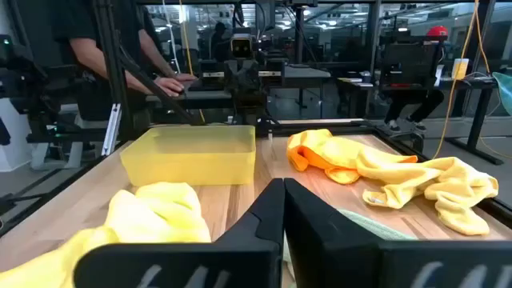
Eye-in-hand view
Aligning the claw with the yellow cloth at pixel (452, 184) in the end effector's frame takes 0.289 m right and 0.144 m down.
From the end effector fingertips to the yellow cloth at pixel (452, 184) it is 0.414 m.
